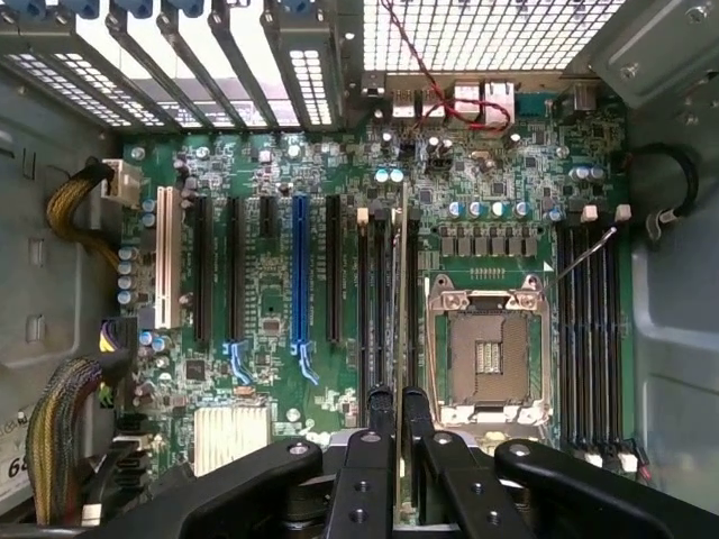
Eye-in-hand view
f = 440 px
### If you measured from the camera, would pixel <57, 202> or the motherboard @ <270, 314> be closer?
pixel <57, 202>

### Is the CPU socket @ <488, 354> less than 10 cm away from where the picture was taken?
No

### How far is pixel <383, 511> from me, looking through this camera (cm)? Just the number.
8

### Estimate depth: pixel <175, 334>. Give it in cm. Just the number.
28

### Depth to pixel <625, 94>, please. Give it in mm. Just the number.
230

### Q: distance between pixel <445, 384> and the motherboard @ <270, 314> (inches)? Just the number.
5

